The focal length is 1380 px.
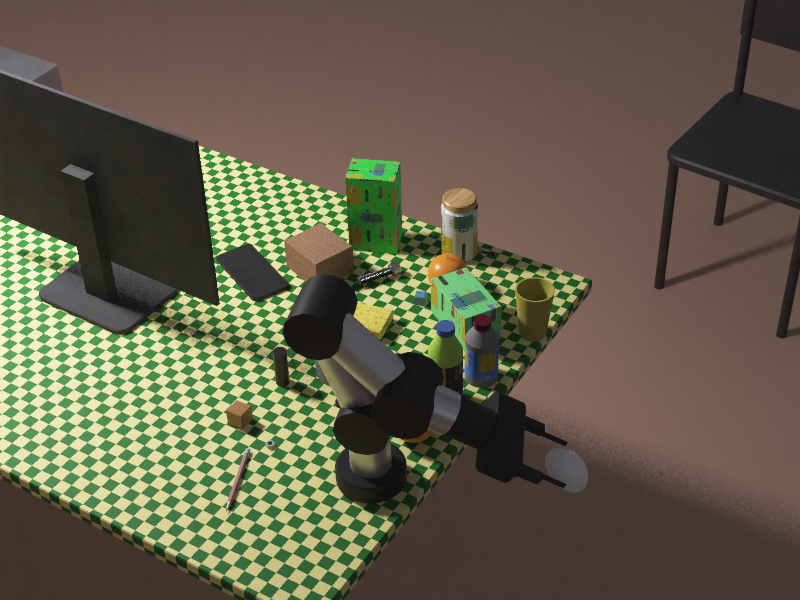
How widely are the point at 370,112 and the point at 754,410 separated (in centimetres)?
183.2

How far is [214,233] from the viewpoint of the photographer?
2.716m

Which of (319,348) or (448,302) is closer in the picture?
(319,348)

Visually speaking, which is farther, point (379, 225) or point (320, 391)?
point (379, 225)

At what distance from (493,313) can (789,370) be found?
1605 millimetres

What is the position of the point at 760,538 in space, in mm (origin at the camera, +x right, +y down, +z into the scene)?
(853, 565, 3277)

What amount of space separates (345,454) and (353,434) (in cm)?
12.4

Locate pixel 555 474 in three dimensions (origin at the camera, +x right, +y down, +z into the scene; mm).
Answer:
(230, 259, 2051)

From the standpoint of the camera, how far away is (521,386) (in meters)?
3.705

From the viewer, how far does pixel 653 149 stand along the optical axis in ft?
15.043

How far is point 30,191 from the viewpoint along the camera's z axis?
8.301 feet

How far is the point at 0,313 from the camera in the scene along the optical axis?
99.92 inches

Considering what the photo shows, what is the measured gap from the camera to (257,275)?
8.517 ft

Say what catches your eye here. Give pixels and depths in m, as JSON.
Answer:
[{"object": "monitor", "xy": [106, 203], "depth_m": 2.418}, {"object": "bolt", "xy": [380, 273], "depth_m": 2.578}]

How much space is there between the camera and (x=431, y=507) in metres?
3.375

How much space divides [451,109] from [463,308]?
2503mm

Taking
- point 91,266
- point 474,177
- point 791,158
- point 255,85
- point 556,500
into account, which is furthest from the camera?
point 255,85

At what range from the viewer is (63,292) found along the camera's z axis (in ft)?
8.419
